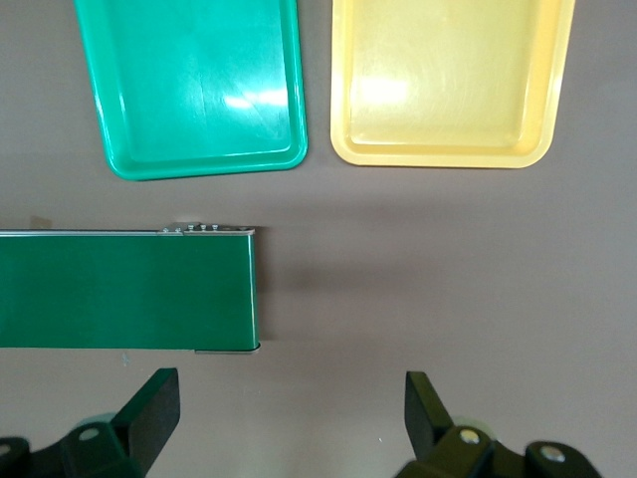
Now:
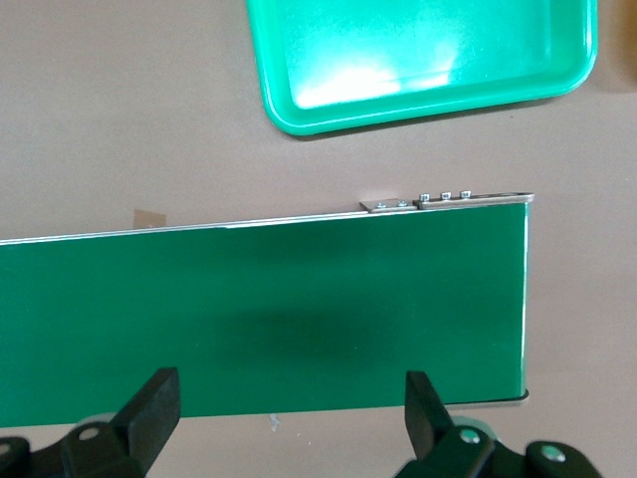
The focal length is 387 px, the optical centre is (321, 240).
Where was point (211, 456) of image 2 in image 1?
[85, 380]
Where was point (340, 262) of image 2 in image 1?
[139, 262]
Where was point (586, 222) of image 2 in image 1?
[319, 245]
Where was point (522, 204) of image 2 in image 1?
[246, 236]
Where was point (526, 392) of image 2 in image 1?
[257, 346]
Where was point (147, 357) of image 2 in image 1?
[26, 311]
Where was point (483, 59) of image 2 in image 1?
[249, 139]
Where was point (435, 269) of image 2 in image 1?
[195, 270]
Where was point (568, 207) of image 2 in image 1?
[307, 235]
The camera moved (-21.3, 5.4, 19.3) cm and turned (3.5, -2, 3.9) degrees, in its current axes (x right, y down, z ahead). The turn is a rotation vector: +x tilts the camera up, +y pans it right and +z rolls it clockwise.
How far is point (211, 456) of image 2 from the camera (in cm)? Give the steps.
Match in image 1: (85, 380)
Lens distortion: small
With the camera's turn undone = (85, 380) rotated by (-3.5, 2, -3.9) degrees = (108, 420)
Parallax in x = 108 - 211 = -103 px
Pixels from centre = 108 - 321 = -213 px
Depth = (focal length * move right - pixels from centre * move ahead) / parallax = (387 * (-21.3) - (-213) * 19.3) / (-103) = (-8243.1 - (-4110.9)) / (-103) = -4132.2 / (-103) = 40.1 cm
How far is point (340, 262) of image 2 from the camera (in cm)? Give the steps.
Match in image 1: (139, 262)
Lens distortion: small
With the camera's turn undone = (139, 262) rotated by (-3.5, 2, -3.9) degrees = (157, 297)
Parallax in x = 157 - 340 = -183 px
Pixels from centre = 157 - 321 = -164 px
Depth = (focal length * move right - pixels from centre * move ahead) / parallax = (387 * (-21.3) - (-164) * 19.3) / (-183) = (-8243.1 - (-3165.2)) / (-183) = -5077.9 / (-183) = 27.7 cm
